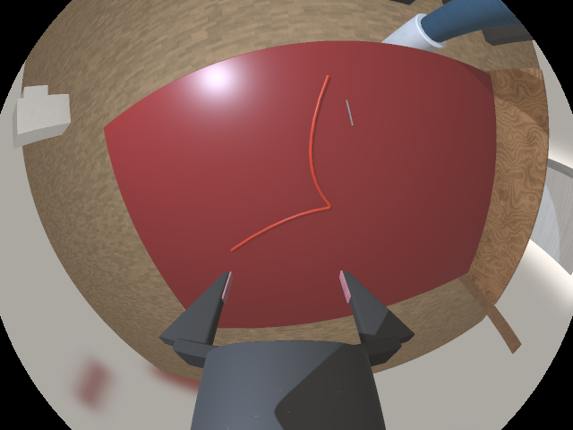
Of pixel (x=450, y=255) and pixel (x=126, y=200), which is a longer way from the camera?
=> Pixel (x=450, y=255).
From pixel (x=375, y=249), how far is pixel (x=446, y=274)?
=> 359 millimeters.
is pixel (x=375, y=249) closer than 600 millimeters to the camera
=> Yes.
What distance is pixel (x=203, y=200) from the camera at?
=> 350 millimeters.
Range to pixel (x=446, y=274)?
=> 454 millimeters.
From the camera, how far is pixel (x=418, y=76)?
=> 237 millimeters.
